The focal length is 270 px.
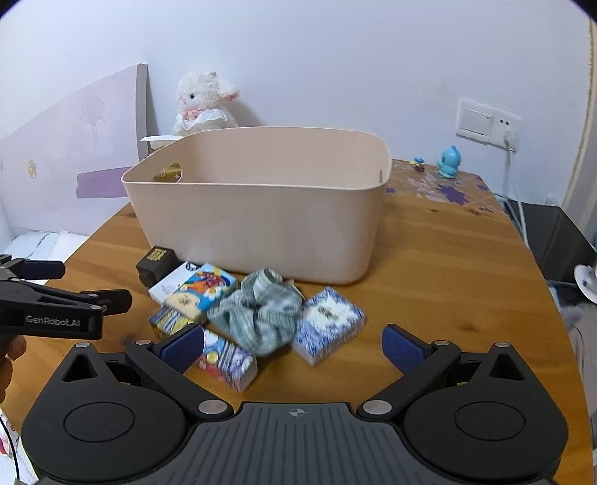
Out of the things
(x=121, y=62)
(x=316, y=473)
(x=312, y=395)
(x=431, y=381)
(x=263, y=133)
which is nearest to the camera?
(x=316, y=473)

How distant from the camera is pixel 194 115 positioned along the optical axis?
515 mm

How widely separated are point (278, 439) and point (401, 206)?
429 mm

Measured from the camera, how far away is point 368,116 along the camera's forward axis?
548mm

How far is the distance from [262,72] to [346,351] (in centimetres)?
60.4

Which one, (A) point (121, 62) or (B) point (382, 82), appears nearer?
(B) point (382, 82)

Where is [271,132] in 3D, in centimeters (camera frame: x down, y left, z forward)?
(-19.2, 3.7, 38.0)

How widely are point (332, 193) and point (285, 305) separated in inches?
3.69

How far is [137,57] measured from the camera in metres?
0.525

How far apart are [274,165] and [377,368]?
322mm

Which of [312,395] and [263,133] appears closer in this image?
[312,395]

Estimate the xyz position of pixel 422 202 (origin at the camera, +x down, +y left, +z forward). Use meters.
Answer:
(-0.101, -0.213, 0.432)

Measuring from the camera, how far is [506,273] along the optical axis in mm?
293

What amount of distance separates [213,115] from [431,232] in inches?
18.64

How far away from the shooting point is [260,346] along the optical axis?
0.210 m

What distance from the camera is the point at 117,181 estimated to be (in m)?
0.683

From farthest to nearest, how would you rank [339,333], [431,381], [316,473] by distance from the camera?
[339,333], [431,381], [316,473]

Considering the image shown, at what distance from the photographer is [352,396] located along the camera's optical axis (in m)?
0.200

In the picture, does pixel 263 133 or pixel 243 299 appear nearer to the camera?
pixel 243 299

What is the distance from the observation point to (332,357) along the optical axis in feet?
0.749

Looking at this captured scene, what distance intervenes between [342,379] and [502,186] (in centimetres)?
65.2

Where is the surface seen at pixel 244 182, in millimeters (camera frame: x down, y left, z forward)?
(-131, 84, 437)

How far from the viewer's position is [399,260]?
32.0cm
